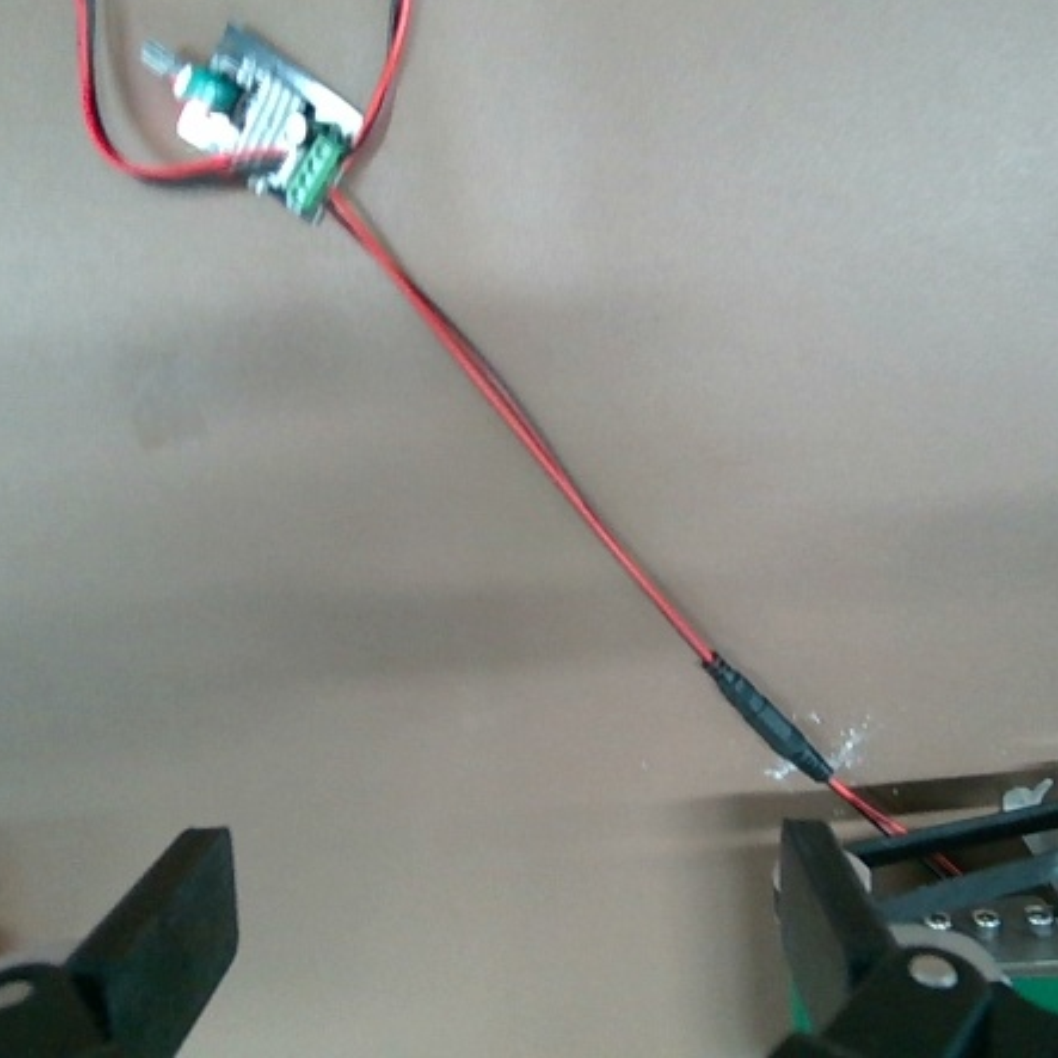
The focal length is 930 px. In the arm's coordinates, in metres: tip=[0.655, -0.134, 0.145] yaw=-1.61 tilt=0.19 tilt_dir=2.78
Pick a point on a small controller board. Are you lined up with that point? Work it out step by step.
Small controller board: at (266, 113)
Spot straight below the gripper: (568, 559)
Error right in the image ~ -0.086 m
Error up in the image ~ 0.142 m
Image right, in the arm's axes = (cos(yaw), sin(yaw)) = (cos(-1.61), sin(-1.61)) = (-0.039, -0.999)
Image up, in the arm's axes = (-sin(yaw), cos(yaw)) = (0.999, -0.039)
Move = error right * image right + error up * image up = -0.086 * (-0.039, -0.999) + 0.142 * (0.999, -0.039) = (0.145, 0.080) m
New position = tip + move = (0.655, -0.134) + (0.145, 0.080) = (0.800, -0.054) m
Length of the move = sqrt(0.145**2 + 0.080**2) = 0.166 m
Lined up (within 0.02 m)? 0.166 >= 0.02, so no
